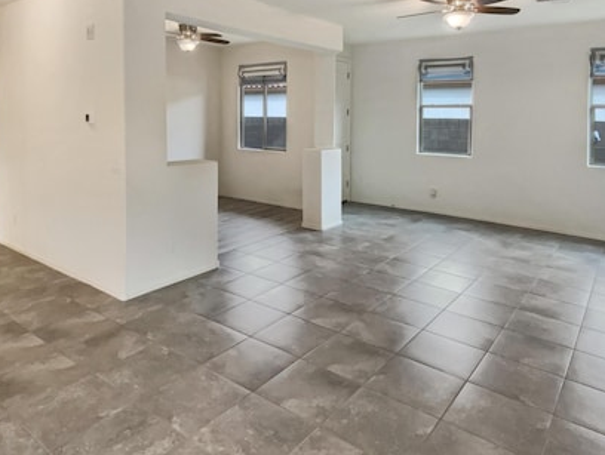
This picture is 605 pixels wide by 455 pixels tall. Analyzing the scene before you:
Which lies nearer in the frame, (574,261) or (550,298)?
(550,298)

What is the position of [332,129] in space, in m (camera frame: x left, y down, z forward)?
(-0.41, -1.33, 7.11)

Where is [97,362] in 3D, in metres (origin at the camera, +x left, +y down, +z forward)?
(1.26, 0.83, 3.12)

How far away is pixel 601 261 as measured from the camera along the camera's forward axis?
5.60 meters

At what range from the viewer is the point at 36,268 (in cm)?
503

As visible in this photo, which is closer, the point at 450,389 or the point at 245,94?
the point at 450,389

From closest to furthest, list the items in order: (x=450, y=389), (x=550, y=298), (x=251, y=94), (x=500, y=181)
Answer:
(x=450, y=389) → (x=550, y=298) → (x=500, y=181) → (x=251, y=94)

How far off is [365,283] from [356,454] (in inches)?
98.4

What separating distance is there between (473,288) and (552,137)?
3262mm

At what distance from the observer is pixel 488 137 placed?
7385 millimetres

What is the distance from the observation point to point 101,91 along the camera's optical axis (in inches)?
166

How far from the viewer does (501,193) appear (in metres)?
7.37

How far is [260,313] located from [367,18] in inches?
157

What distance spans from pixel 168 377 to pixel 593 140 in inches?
237

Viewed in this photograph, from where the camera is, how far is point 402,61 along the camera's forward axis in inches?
319

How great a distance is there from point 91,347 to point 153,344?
0.40 metres

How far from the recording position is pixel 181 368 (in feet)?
10.1

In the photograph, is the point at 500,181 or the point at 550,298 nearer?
the point at 550,298

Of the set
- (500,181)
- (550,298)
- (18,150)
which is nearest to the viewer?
(550,298)

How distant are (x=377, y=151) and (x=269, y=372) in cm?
605

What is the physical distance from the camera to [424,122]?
808 cm

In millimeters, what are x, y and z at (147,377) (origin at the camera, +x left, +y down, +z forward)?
(900, 870, 2954)

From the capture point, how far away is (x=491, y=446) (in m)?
2.36
